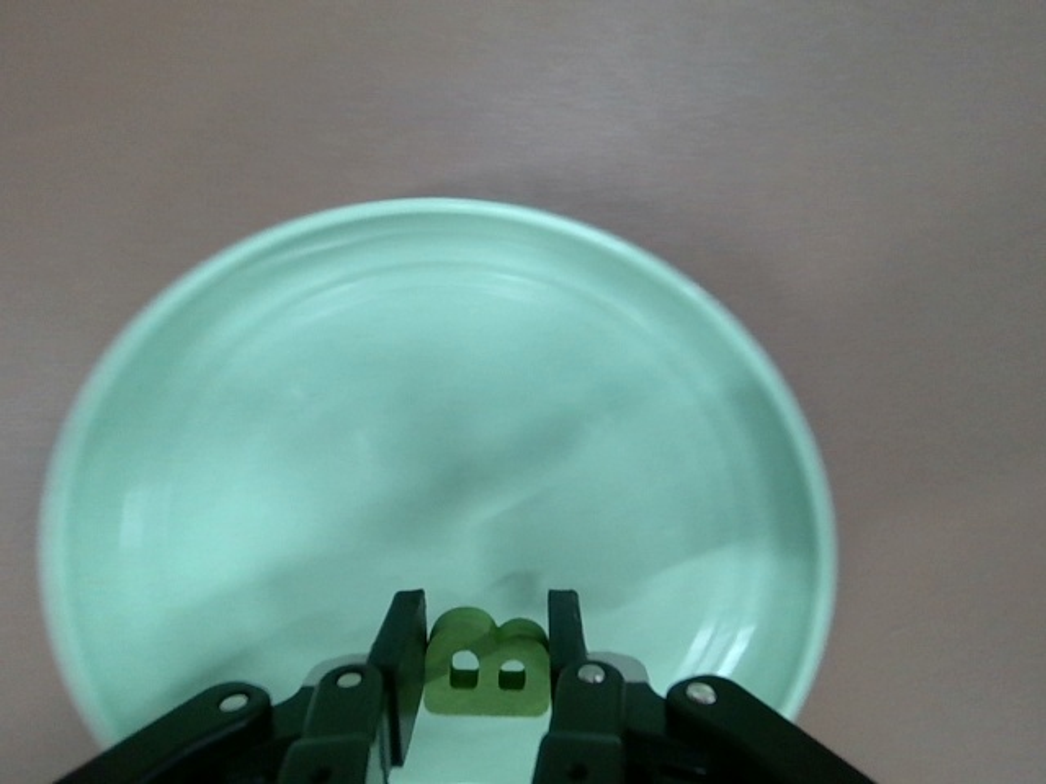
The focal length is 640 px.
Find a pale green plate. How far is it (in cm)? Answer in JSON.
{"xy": [466, 400], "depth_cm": 17.2}
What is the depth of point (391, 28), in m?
0.154
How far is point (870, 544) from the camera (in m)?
0.186
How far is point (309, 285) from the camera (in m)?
0.158
